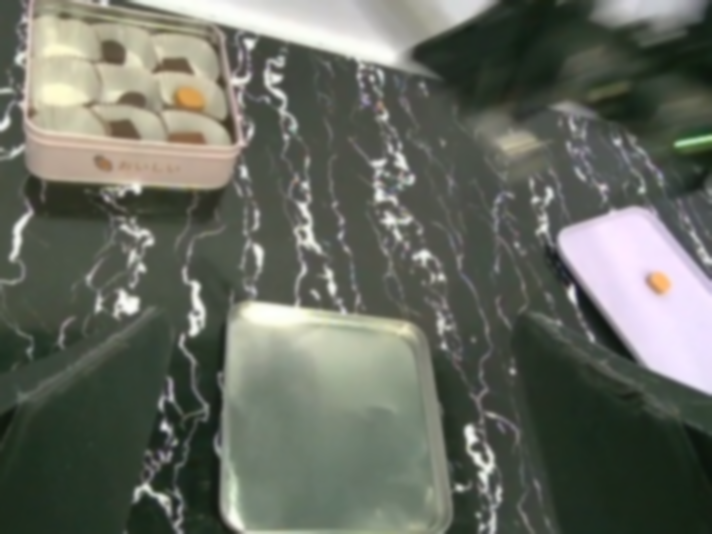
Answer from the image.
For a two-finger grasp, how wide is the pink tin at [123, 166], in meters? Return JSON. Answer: {"answer_m": 0.187}
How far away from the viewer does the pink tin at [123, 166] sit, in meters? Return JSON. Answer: {"answer_m": 0.526}
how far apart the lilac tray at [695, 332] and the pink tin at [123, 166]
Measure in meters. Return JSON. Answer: {"answer_m": 0.679}
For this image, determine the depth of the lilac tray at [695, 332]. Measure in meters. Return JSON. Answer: {"answer_m": 0.734}
